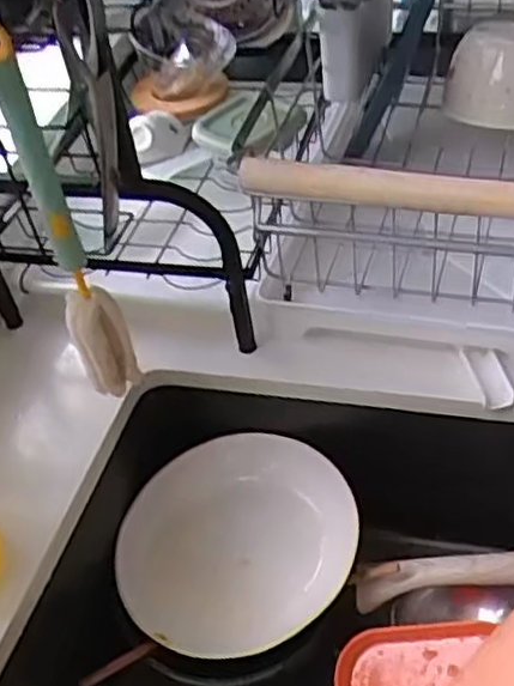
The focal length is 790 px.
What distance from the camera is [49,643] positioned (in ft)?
1.945

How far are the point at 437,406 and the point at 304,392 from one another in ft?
0.349

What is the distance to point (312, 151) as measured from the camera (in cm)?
80.0

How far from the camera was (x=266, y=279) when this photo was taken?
0.650 m

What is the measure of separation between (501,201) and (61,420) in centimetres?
50.3

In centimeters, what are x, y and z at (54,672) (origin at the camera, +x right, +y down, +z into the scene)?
(-15.4, 25.1, 58.9)

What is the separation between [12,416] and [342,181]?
44.4 centimetres

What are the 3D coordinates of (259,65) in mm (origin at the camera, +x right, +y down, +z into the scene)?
(4, -320, 953)

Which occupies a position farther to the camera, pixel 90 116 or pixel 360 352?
pixel 360 352

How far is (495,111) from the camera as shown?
0.731 metres

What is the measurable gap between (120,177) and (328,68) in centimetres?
27.7

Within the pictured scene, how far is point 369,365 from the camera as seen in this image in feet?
2.054

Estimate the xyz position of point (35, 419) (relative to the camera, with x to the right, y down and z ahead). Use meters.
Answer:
(-0.218, 0.076, 0.783)

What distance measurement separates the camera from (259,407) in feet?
2.190

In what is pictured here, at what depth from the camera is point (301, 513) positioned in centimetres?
64.4

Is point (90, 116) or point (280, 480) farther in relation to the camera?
point (280, 480)

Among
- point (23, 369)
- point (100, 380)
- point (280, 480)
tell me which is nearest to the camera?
point (100, 380)

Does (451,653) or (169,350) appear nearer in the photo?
(451,653)

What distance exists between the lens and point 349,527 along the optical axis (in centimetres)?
61.1

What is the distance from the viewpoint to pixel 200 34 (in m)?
0.885

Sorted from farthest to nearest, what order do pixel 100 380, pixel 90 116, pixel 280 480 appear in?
pixel 280 480
pixel 100 380
pixel 90 116

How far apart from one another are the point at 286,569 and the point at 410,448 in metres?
0.144

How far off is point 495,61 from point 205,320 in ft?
1.157
